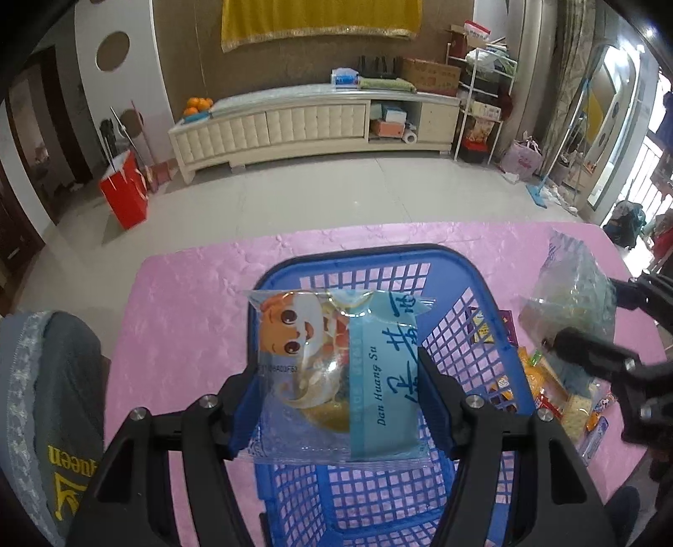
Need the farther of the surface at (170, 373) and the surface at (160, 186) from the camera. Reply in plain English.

Probably the surface at (160, 186).

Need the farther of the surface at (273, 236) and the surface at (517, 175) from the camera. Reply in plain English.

Probably the surface at (517, 175).

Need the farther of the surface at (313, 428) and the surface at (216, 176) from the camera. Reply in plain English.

Probably the surface at (216, 176).

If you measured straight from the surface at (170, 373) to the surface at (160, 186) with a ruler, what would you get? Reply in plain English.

Straight line: 163.7 centimeters.

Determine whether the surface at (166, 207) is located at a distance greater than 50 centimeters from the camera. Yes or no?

Yes.

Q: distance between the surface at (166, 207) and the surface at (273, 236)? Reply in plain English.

Around 122.2 centimeters, point to point.

